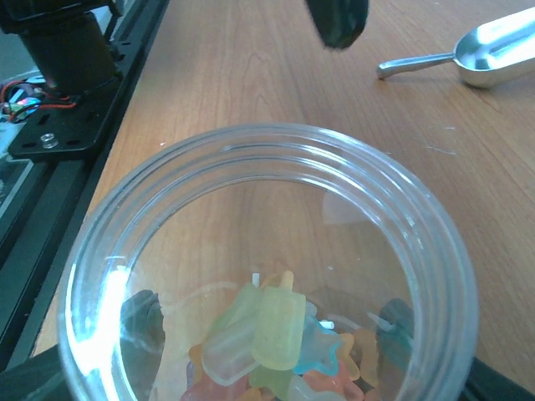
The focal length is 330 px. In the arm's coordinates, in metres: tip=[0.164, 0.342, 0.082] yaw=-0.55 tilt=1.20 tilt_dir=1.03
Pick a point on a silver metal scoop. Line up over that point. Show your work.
Silver metal scoop: at (495, 53)
Going straight down, the gripper lands at: (272, 330)
Offset right in the image ≈ 0.198 m
Offset up in the image ≈ 0.259 m
Image right, in the arm's axes = (cos(yaw), sin(yaw)) = (cos(-0.55), sin(-0.55)) = (0.853, -0.523)
Image up, in the arm's axes = (-sin(yaw), cos(yaw)) = (0.523, 0.853)
Move = offset right × image right + offset up × image up = 0.198 × (0.853, -0.523) + 0.259 × (0.523, 0.853) = (0.304, 0.117) m
Goal = tip + move = (0.164, 0.342) + (0.304, 0.117) = (0.468, 0.459) m
Length of the move = √(0.304² + 0.117²) = 0.326 m
Lined up before moving (within 0.02 m)? 0.326 ≥ 0.02, so no
